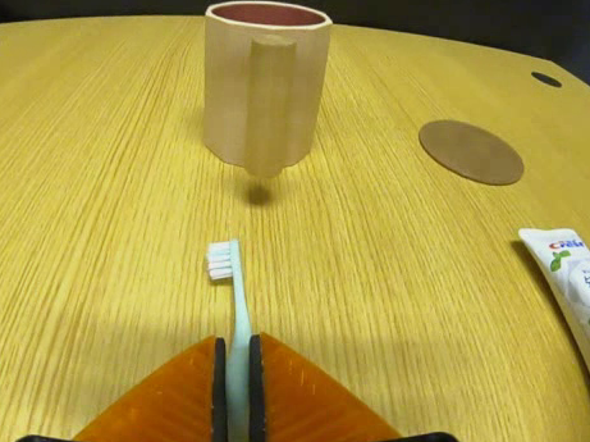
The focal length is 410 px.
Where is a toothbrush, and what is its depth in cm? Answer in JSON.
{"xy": [224, 263], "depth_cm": 18.2}
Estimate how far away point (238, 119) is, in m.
0.225
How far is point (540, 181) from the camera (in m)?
0.253
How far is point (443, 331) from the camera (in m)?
0.155
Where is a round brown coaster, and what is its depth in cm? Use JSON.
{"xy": [469, 151], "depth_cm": 27.9}
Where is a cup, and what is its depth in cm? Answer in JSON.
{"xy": [264, 36], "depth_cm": 18.1}
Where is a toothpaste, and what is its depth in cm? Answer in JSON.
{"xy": [577, 292], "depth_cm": 14.1}
